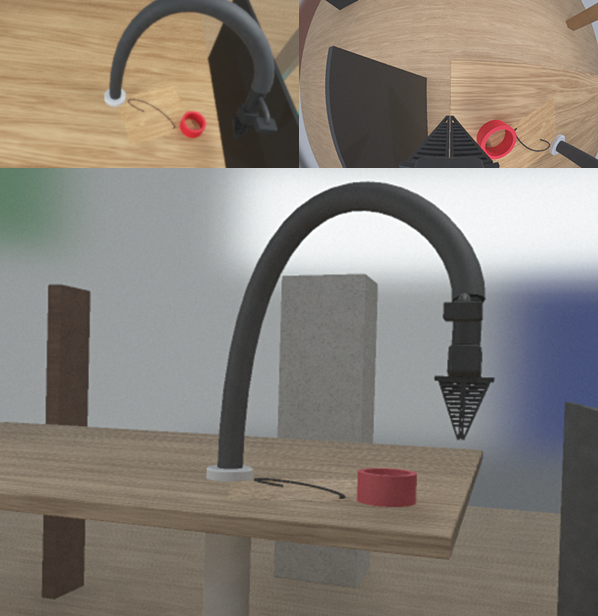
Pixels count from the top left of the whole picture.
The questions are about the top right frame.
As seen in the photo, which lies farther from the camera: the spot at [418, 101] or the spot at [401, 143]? The spot at [418, 101]
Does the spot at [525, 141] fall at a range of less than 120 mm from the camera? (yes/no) No
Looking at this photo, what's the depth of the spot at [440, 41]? ~1112 mm
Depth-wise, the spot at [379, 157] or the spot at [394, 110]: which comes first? The spot at [379, 157]
